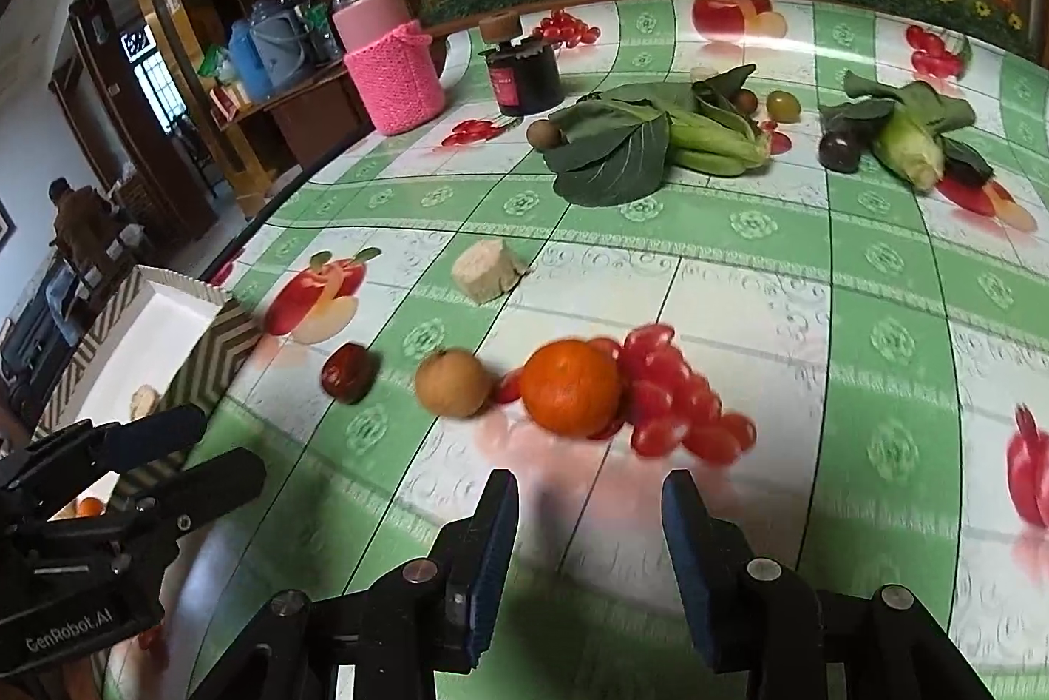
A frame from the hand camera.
**Question:** After mirroring the image left-to-right, which would appear higher, the mandarin at (572, 389) or the beige cut chunk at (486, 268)?
1. the beige cut chunk
2. the mandarin
**Answer:** 1

**Question:** If a printer prints this photo starting from its top edge, which of the beige cut chunk or the mandarin at (572, 389) gets printed first?
1. the beige cut chunk
2. the mandarin
**Answer:** 1

